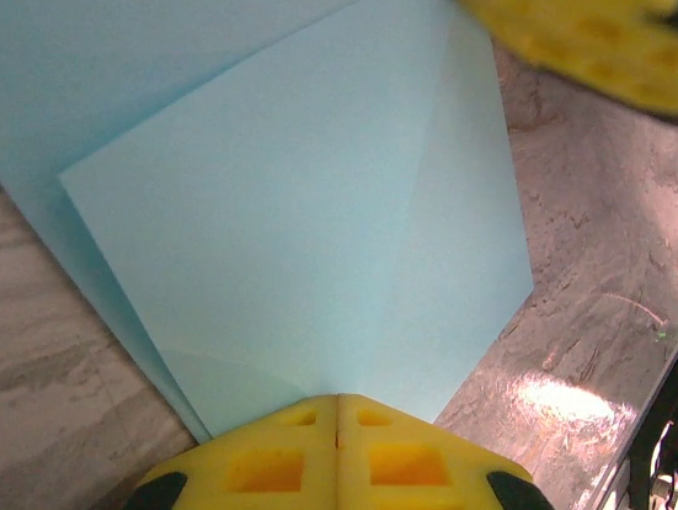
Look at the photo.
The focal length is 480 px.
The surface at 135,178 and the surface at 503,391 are 4.9 inches apart.
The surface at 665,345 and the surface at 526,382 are 7.0 inches apart.
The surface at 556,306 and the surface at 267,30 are 5.3 inches apart.
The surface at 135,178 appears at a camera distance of 2.4 inches.
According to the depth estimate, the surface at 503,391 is 5.8 inches from the camera.
